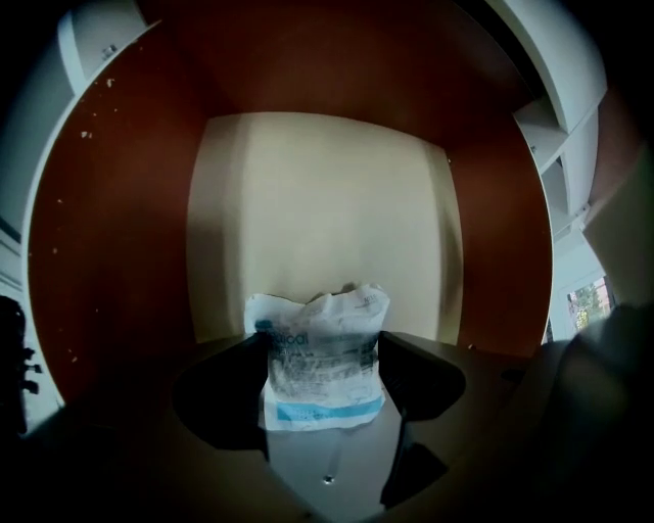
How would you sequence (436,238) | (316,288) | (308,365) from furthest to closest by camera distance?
(436,238), (316,288), (308,365)

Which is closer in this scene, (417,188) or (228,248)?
(228,248)

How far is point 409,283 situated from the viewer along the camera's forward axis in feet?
0.403

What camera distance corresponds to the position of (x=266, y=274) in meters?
0.099

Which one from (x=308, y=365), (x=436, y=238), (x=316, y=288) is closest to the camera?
(x=308, y=365)

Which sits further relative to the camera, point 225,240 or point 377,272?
point 377,272

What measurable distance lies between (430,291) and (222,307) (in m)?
0.176

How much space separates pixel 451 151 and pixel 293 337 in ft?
0.774

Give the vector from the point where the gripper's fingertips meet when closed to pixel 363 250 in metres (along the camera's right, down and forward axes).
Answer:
(0.019, -0.061, 0.002)

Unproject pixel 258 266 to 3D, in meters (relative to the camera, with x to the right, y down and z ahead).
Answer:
(-0.046, 0.004, 0.098)

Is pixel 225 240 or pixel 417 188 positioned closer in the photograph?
pixel 225 240

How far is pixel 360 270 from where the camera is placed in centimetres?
11.1

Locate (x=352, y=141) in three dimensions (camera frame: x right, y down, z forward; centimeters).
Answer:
(2.1, -9.8, 10.8)

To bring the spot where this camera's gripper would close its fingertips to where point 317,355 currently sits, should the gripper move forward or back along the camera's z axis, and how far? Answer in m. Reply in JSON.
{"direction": "back", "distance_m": 0.023}

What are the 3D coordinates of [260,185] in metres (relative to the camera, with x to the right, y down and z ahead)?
(-0.046, -0.052, 0.095)

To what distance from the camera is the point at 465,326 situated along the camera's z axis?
134mm

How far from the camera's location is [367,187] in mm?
112

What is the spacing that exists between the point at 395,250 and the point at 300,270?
0.250 ft

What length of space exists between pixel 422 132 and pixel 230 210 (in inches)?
7.76

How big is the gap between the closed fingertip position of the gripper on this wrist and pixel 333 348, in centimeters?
3.1

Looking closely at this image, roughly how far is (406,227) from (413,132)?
109mm

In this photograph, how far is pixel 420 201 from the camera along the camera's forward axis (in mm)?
123

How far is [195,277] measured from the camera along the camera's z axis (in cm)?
9.0

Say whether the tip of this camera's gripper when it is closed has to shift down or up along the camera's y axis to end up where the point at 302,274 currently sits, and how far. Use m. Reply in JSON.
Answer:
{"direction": "up", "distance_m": 0.044}

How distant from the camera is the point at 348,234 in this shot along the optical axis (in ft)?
0.360

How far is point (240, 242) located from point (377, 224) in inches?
3.92

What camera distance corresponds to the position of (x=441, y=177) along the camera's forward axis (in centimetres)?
13.0
